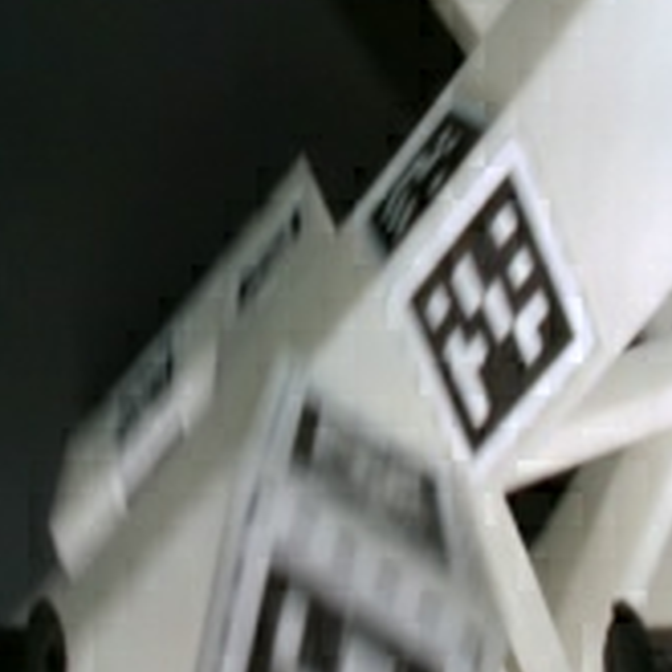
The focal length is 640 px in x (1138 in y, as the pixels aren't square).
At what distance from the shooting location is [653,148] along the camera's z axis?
0.109 m

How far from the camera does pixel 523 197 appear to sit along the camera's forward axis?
0.354 feet

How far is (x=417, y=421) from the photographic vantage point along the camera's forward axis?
0.111m

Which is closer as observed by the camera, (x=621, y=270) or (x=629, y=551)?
(x=621, y=270)

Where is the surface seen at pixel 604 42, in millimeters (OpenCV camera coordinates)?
(43, -27, 106)

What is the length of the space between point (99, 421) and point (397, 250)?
0.374 ft

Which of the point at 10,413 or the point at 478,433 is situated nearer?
the point at 478,433

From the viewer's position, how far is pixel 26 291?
0.189 m

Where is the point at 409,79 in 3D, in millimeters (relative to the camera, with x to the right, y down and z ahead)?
(22, -43, 191)

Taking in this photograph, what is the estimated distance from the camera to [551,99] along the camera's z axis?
10.7cm

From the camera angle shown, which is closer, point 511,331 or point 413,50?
point 511,331

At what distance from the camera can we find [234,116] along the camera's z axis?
18.7 centimetres

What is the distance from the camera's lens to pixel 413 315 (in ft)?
0.357

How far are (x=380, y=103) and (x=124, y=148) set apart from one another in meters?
0.076

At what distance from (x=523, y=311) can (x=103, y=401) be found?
136mm

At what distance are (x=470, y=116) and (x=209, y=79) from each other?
0.308 ft

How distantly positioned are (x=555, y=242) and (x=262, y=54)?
10.2cm

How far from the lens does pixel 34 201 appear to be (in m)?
0.185

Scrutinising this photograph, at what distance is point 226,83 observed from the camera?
0.608 feet

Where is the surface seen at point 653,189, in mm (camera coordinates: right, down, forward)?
(52, -14, 110)

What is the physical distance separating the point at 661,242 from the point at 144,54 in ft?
0.442
